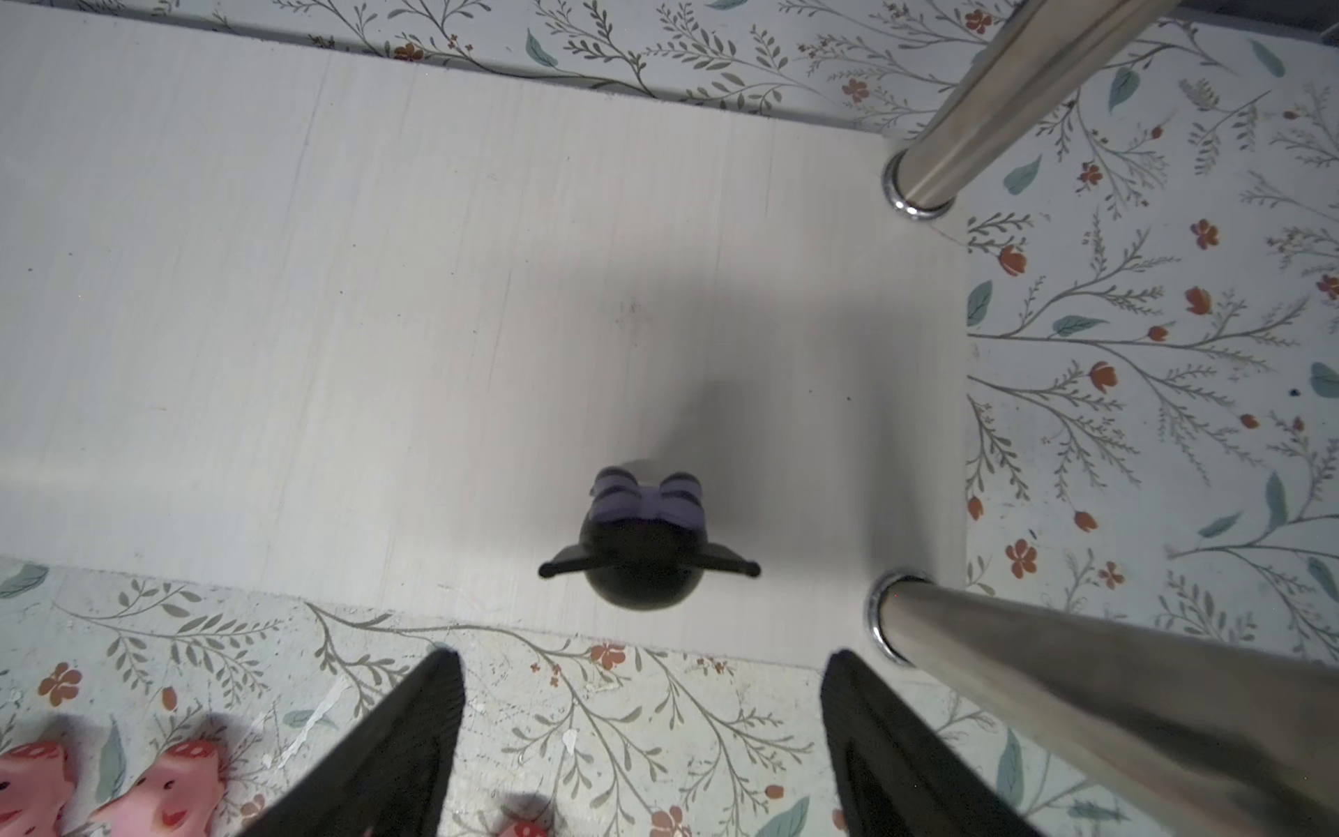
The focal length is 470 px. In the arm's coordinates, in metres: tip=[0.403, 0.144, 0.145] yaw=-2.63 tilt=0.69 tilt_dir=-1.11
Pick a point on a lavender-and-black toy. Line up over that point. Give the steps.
Lavender-and-black toy: pixel (644, 553)
Spot straight below the gripper: (634, 611)
Gap right in the image: about 0.002 m
Gap up in the image: about 0.020 m
Image right, in the arm's axes = (cos(yaw), sin(yaw)) = (cos(-2.63), sin(-2.63)) = (-0.872, -0.490)
Image up, in the arm's axes = (-sin(yaw), cos(yaw)) = (0.490, -0.872)
Move = gap right * image right + gap up * image up = 0.002 * (-0.872, -0.490) + 0.020 * (0.490, -0.872) = (0.008, -0.018) m
Goal = tip + move = (0.403, 0.144) + (0.008, -0.018) = (0.411, 0.126) m
Distance to move = sqrt(0.008^2 + (-0.018)^2) = 0.01970 m
Lined up already (within 0.02 m)? 0.01970 < 0.02, so yes
